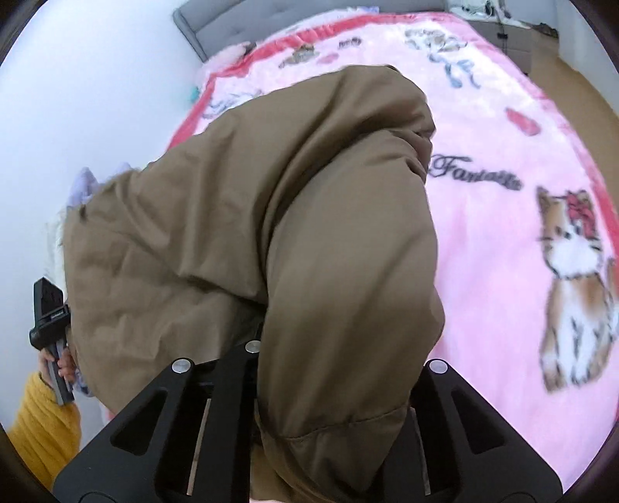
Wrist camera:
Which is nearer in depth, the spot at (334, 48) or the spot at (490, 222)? spot at (490, 222)
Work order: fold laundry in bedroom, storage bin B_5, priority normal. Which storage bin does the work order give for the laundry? The work order gives storage bin B_5.
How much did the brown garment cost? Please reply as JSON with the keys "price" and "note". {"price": null, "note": "The price can't be told from the photo."}
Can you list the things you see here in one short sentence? I see a brown garment held up by a black gripper, a pink blanket with cat pictures on a bed, a grey headboard, a white wall, and a hand in a yellow sleeve holding a black device.
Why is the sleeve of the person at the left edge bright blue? It's not blue; the sleeve is yellow.
